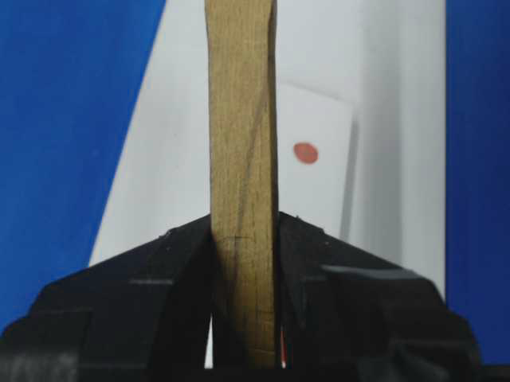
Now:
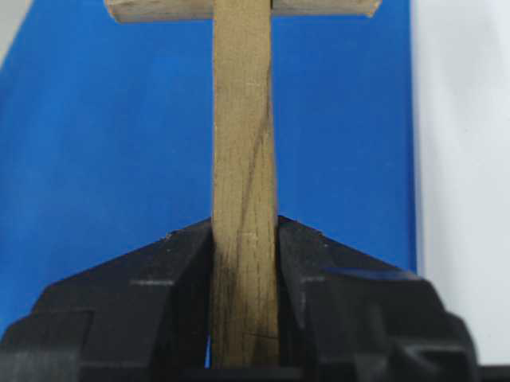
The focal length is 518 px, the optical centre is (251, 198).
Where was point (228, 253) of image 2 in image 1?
moved
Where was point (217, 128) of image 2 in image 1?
moved
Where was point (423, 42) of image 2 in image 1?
[165, 42]
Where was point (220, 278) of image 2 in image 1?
moved
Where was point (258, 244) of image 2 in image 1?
moved
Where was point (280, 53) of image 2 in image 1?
[12, 17]
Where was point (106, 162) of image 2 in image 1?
out of view
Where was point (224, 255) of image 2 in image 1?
moved
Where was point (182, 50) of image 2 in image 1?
out of view
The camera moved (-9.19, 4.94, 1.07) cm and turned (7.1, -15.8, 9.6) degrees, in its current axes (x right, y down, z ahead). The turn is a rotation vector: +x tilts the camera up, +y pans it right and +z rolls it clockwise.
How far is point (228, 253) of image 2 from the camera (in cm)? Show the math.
Same point in image 1: it moved, so can't triangulate
Estimated depth ≈ 12.9 cm
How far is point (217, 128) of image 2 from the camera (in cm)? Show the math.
Same point in image 1: it moved, so can't triangulate
Estimated depth ≈ 13.6 cm
